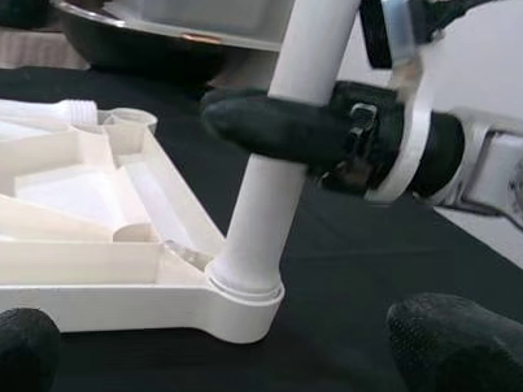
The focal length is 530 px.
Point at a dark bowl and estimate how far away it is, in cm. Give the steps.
Location: (101, 46)
Endpoints: (59, 14), (211, 78)
Size in pixels = sqrt((211 - 59)^2 + (78 - 14)^2) = 165 px
Real size: about 25.6 cm
Depth = focal length * real size / size in pixels = 530 * 25.6 / 165 = 82.2 cm
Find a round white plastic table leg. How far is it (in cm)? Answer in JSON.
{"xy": [243, 273], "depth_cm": 30.4}
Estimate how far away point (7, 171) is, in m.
0.447
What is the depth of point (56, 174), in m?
0.476
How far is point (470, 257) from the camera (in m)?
0.532
